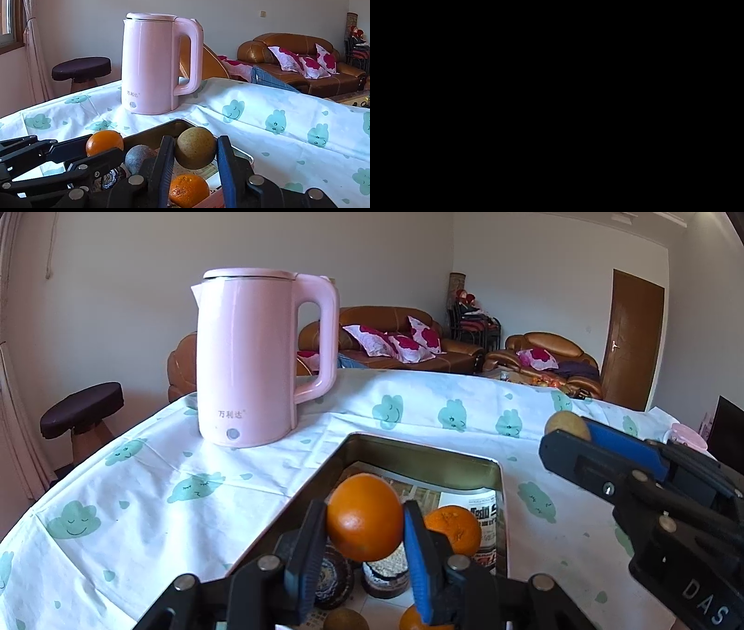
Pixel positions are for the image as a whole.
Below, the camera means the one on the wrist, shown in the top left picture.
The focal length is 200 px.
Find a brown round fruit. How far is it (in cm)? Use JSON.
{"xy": [195, 147], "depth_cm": 11.0}
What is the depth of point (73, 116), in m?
0.374
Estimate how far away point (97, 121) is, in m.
0.386
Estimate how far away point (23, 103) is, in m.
1.477
